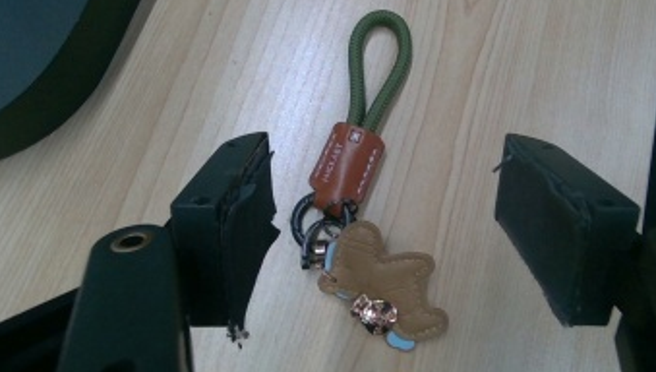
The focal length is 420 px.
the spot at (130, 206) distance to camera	0.201 meters
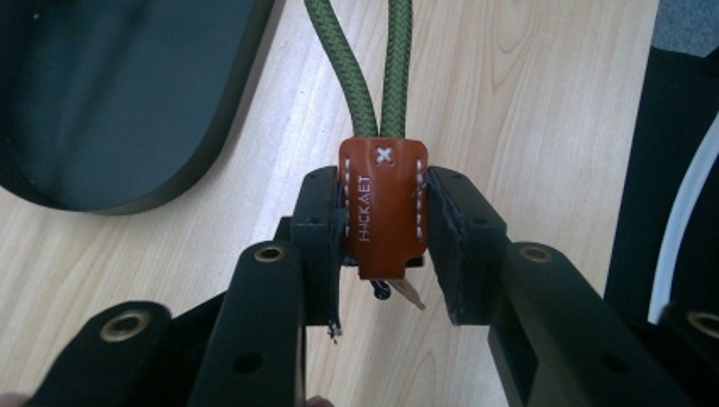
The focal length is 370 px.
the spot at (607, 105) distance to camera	0.255 meters
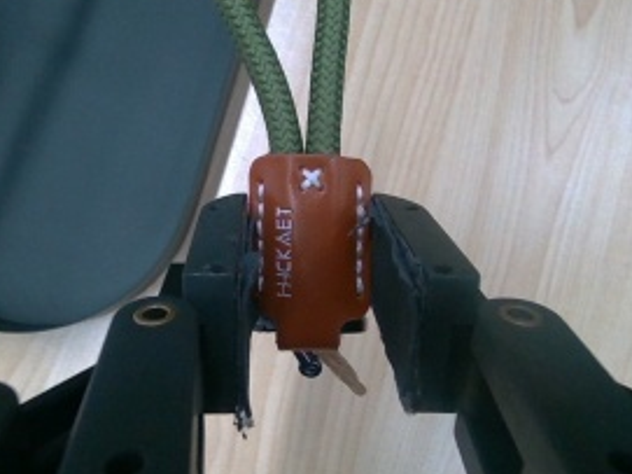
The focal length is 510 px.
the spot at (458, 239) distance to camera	0.262 meters
